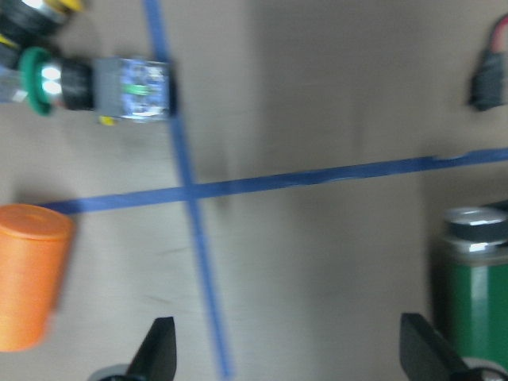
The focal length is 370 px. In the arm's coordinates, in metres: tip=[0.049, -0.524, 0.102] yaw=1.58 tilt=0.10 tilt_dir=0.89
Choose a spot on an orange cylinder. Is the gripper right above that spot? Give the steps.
Orange cylinder: pixel (36, 233)
Where the gripper would land: (262, 244)
Error right in the picture ≈ -0.139 m
Error up in the picture ≈ 0.024 m
Picture right, in the arm's axes = (cos(yaw), sin(yaw)) = (cos(1.58), sin(1.58)) = (-0.009, 1.000)
Picture up, in the arm's axes = (-sin(yaw), cos(yaw)) = (-1.000, -0.009)
Move = error right · picture right + error up · picture up = -0.139 · (-0.009, 1.000) + 0.024 · (-1.000, -0.009) = (-0.023, -0.139) m
New position = tip + move = (0.049, -0.524) + (-0.023, -0.139) = (0.026, -0.663) m
Distance to move = √((-0.023)² + (-0.139)²) = 0.141 m
Lined up (within 0.02 m)? 0.141 ≥ 0.02, so no
